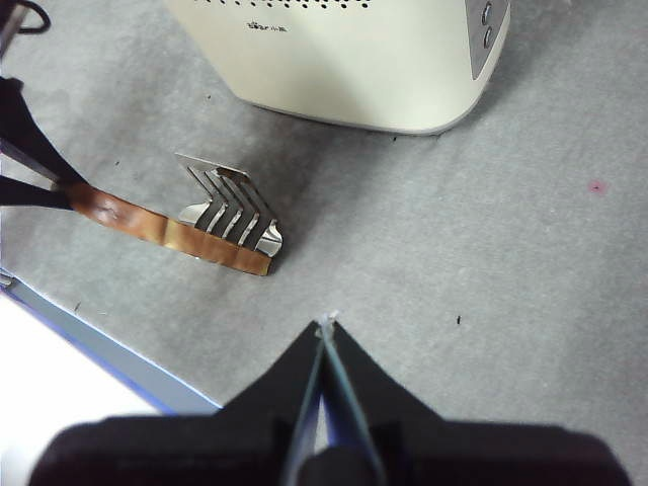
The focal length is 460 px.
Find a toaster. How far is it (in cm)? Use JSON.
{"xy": [399, 66], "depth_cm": 29.8}
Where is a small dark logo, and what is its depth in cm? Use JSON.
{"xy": [255, 25], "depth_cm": 31.3}
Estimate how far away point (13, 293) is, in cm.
47.4
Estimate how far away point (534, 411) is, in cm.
28.2
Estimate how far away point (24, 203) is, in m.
0.270
